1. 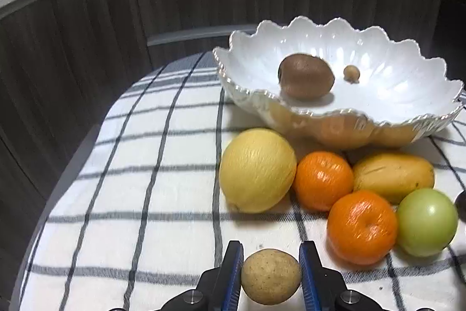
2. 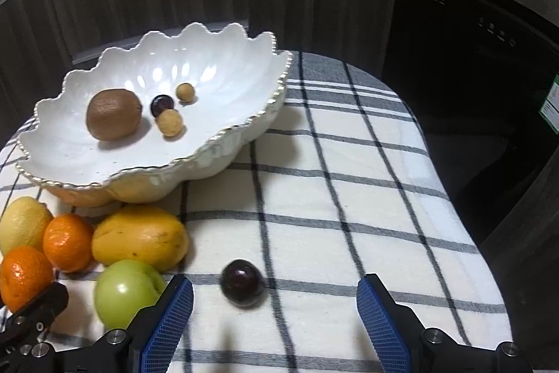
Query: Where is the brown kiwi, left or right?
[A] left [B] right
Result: A
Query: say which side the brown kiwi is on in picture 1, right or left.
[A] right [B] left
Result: A
